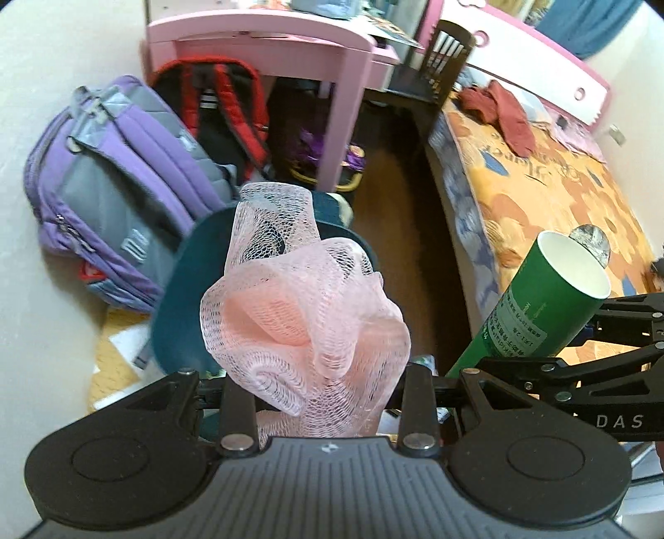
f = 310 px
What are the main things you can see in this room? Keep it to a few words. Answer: Backpacks, bin, mesh cloth, green tube, desk, chair, bed
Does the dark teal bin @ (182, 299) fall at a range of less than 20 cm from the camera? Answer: No.
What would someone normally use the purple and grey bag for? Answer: It is used for carrying books and other belongings on your back.
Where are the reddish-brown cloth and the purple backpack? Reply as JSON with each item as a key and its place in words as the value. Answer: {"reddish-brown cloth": "on the bed", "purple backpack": "next to the dark teal bin"}
